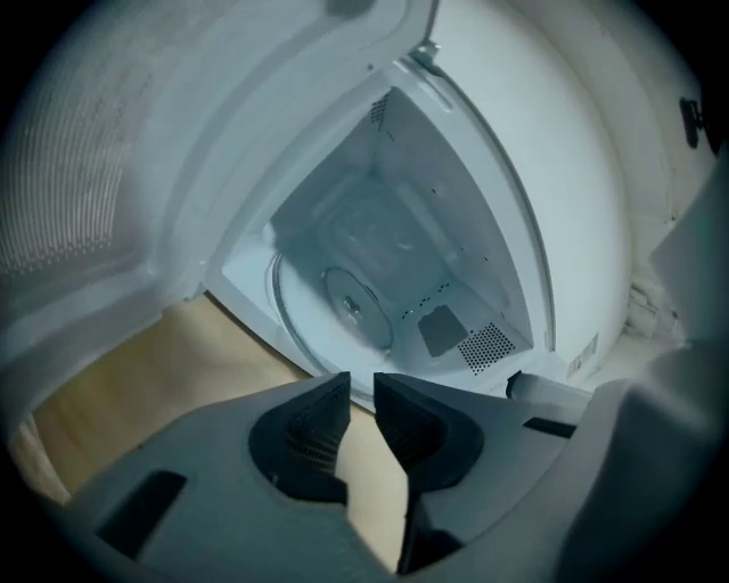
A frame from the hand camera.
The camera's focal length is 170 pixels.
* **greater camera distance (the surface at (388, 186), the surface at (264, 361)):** the surface at (388, 186)
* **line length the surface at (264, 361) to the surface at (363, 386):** 107 mm
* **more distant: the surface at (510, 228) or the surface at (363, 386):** the surface at (363, 386)
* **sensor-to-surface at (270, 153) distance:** 68 mm
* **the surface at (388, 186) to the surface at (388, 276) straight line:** 192 mm
